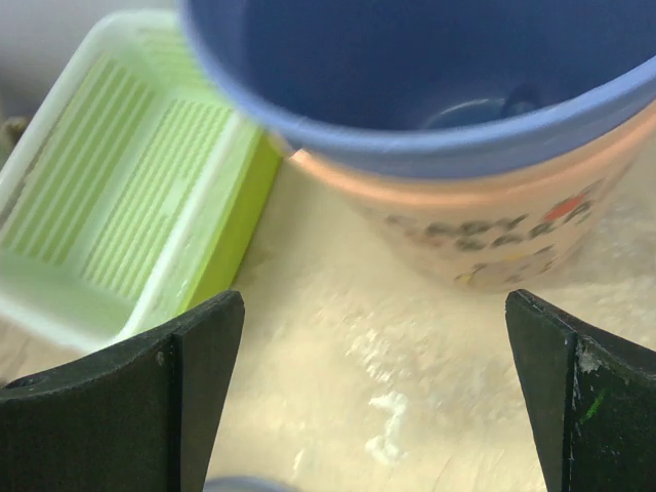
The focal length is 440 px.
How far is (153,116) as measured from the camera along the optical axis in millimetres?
604

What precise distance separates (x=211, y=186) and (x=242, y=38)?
18.9cm

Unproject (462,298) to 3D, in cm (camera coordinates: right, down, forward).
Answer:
(12.3, 4.8, 39.4)

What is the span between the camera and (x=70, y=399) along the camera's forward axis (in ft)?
0.231

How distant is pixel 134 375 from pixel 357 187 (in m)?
0.131

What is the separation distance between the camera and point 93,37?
0.542m

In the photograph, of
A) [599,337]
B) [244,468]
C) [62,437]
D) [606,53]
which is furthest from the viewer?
[244,468]

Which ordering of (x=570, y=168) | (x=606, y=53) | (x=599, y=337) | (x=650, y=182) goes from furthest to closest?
(x=650, y=182), (x=606, y=53), (x=570, y=168), (x=599, y=337)

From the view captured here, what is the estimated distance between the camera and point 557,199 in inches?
7.71

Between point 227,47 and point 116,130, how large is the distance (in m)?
0.417

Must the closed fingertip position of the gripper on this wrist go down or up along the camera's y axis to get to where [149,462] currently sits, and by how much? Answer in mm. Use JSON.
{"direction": "down", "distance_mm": 26}

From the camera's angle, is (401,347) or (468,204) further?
(401,347)

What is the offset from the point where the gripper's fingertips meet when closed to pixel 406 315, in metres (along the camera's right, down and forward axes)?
(0.058, 0.047, 0.260)

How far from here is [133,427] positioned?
0.285ft

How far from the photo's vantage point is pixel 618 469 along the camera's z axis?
0.075 meters

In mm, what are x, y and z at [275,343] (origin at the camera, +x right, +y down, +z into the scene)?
(-51, 98, 449)

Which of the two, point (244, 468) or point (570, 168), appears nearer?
point (570, 168)

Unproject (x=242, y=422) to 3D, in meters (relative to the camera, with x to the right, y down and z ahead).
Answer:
(-0.081, 0.170, 0.435)

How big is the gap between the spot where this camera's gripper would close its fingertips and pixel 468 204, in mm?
66

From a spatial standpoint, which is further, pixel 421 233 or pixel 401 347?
pixel 401 347

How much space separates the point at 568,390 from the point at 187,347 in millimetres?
90

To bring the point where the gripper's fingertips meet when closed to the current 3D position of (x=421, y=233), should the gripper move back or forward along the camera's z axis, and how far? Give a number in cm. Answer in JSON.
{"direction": "forward", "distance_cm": 9.1}

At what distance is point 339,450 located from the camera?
1.284 feet

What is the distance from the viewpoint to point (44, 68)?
0.649 metres

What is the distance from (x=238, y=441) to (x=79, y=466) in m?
0.391

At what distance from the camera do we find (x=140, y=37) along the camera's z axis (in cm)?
54.0

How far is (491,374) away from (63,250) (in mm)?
482
